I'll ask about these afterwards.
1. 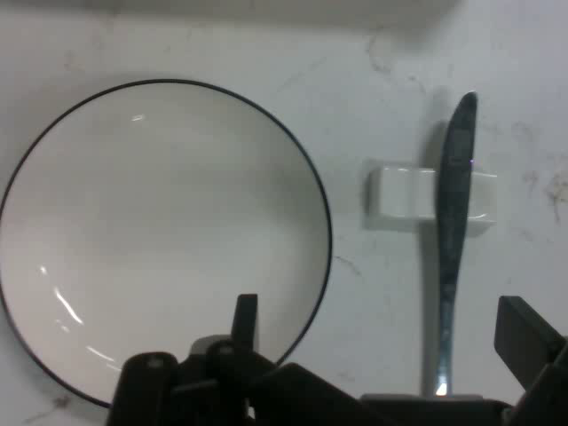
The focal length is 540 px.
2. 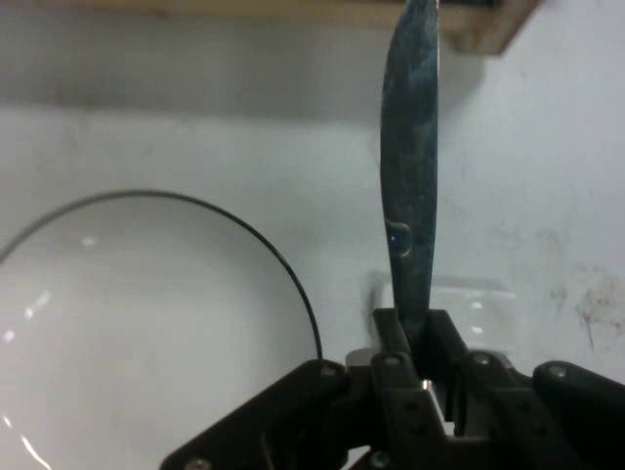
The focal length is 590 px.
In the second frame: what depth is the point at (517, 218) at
About 31.9 centimetres from the camera.
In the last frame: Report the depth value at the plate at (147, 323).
Looks like 30.7 centimetres.
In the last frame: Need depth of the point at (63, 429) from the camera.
I'd say 29.9 centimetres.
